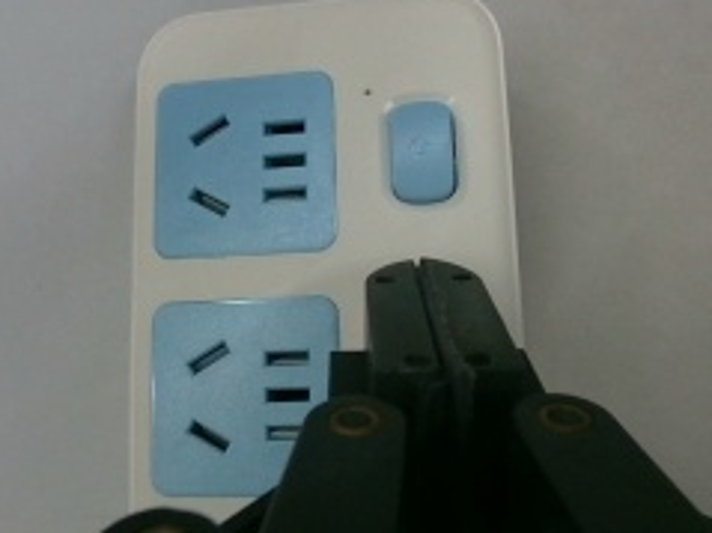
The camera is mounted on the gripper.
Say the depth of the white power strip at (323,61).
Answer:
12.4 cm
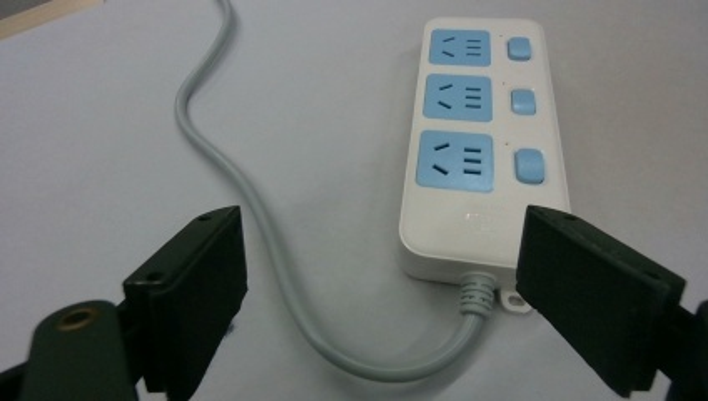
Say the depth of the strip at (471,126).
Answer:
18.3 cm
